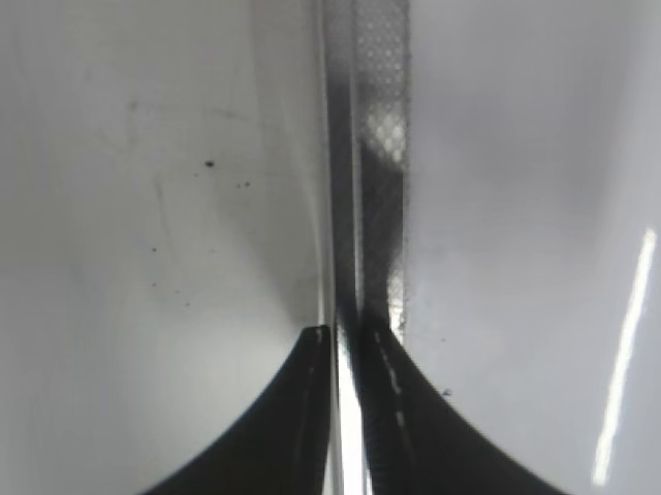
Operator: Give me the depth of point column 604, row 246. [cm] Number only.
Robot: 12.6
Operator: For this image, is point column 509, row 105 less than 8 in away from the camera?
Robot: yes
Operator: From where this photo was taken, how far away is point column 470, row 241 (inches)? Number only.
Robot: 4.8
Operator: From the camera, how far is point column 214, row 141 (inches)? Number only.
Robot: 4.3
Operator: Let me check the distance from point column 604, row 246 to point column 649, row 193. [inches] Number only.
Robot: 0.6
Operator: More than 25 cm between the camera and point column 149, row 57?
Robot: no
